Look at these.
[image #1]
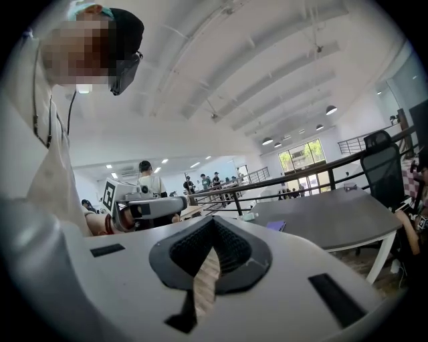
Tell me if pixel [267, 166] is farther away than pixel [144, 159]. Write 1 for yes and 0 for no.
1
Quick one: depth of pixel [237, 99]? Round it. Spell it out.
Three hundred twenty-six centimetres
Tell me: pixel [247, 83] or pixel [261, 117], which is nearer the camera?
Pixel [247, 83]
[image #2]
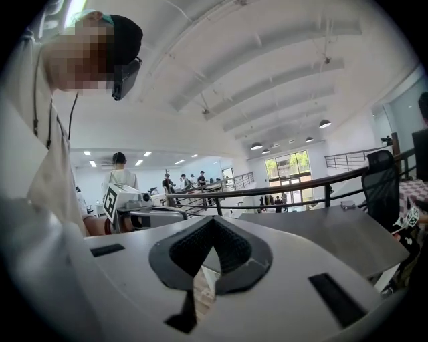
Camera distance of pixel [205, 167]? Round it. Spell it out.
Five hundred ninety-eight centimetres
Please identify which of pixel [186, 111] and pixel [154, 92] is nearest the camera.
Pixel [154, 92]
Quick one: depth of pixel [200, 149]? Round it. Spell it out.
Three hundred seventy centimetres
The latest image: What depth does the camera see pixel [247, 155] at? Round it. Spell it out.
Six hundred seventy-three centimetres
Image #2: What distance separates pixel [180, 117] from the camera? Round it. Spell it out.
Three hundred fourteen centimetres
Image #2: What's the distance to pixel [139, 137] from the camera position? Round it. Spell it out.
Two hundred eight centimetres
